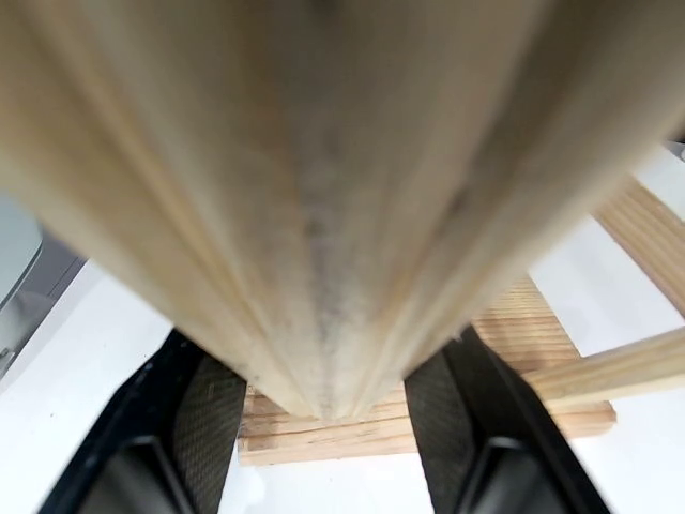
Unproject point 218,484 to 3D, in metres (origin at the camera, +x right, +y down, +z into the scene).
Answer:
(-0.026, 0.047, 0.074)

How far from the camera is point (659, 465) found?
20.5 centimetres

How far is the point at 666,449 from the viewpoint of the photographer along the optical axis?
21.2 cm

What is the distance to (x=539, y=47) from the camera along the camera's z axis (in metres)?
0.030

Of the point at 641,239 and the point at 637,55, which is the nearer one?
the point at 637,55

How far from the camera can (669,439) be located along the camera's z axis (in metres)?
0.217

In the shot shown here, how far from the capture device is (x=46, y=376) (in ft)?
0.652

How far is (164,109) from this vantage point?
33 mm

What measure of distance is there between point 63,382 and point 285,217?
235mm

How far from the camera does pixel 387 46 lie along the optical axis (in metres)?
0.029

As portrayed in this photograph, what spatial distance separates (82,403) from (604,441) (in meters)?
0.327

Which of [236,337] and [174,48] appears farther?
[236,337]

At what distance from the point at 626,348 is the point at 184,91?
19.6 centimetres

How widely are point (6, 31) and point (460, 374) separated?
77mm

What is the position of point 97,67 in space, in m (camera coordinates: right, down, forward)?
(-0.023, -0.020, 0.031)

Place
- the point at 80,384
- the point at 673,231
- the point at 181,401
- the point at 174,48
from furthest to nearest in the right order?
the point at 80,384, the point at 673,231, the point at 181,401, the point at 174,48

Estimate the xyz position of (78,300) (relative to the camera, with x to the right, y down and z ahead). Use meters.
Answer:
(-0.186, 0.018, 0.236)

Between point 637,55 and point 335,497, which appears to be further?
point 335,497

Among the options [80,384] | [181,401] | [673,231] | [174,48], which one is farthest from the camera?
[80,384]

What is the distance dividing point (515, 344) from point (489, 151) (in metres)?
0.226

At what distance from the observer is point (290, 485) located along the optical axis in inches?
6.95

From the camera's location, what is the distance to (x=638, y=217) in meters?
0.158
